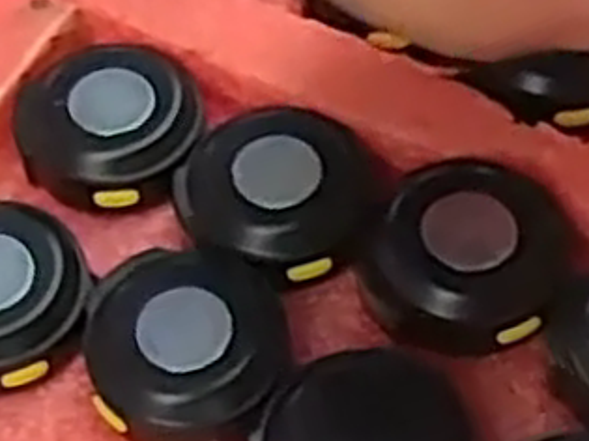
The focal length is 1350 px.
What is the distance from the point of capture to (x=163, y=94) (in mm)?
222

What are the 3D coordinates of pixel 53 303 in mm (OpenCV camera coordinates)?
(-36, 12, 199)

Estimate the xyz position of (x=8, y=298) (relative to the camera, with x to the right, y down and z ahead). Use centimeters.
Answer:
(-4.2, 1.1, 19.8)

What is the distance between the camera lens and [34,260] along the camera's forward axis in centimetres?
20.2

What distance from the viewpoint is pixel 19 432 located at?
0.20 meters

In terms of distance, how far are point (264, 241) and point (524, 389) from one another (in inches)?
1.73

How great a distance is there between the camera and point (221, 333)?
7.64 inches

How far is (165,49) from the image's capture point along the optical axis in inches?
8.97

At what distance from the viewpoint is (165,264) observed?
202mm

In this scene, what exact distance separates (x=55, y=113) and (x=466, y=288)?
2.86 inches

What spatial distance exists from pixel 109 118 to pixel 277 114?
0.03 meters

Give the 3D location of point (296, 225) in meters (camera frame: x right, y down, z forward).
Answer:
(0.000, 0.001, 0.207)

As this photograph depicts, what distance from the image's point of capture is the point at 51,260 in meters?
0.20

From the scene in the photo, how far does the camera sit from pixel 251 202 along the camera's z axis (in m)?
0.21

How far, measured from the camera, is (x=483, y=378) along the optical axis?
0.667 feet
